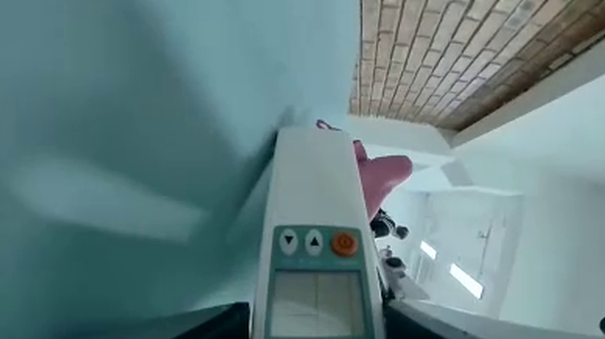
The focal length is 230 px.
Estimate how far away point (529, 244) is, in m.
1.384
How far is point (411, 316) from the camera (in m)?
0.072
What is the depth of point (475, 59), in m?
0.670
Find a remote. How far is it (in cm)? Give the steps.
Position in the image: (314, 263)
Edges: (260, 257), (377, 257)
Apparent size = 377 - 260 = 117 px
Real size ≈ 5.0 cm
Depth = focal length * real size / apparent size = 230 * 5.0 / 117 = 9.8 cm
